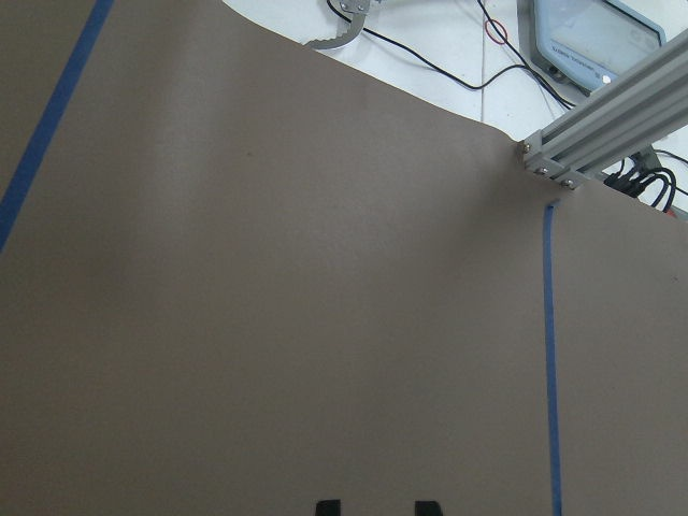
How much distance separates the camera from the surface at (38, 404)?
(a) 25.1 centimetres (b) 48.4 centimetres
(a)
I need the depth offset of the surface at (519, 138) relative to the surface at (139, 234), please.
(a) 88.9 centimetres (b) 35.7 centimetres (c) 56.3 centimetres (d) 140.3 centimetres
(b)
Find the depth of the surface at (241, 264).
(a) 45.4 centimetres (b) 32.2 centimetres (c) 22.8 centimetres
(b)
Estimate depth: the surface at (316, 101).
(a) 63.6 centimetres (b) 24.2 centimetres (c) 39.2 centimetres (d) 103.0 centimetres
(c)
